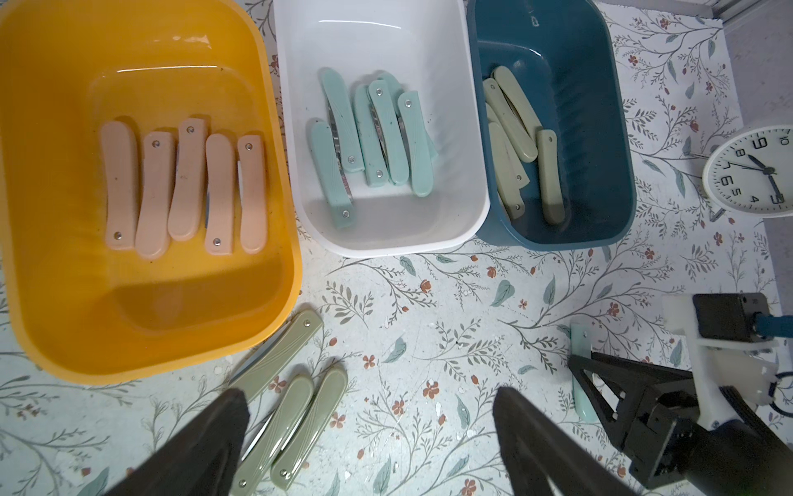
Q1. Is the white bin at x=387, y=34 sitting left or right of the fingertips?
A1. Hmm, right.

Q2. What's the image-vertical offset of the blue bin at x=601, y=129 from the gripper's line in the wrist camera? Round it.
A2. That's 6 centimetres up, gripper frame.

Q3. From what the wrist cam shows, up or down to be dead-on the yellow bin at x=52, y=215?
A3. It's up.

Q4. how far up or down should you move the gripper, in its own frame, to line up on the white bin at x=387, y=34? Round it.
A4. Move 14 centimetres up.

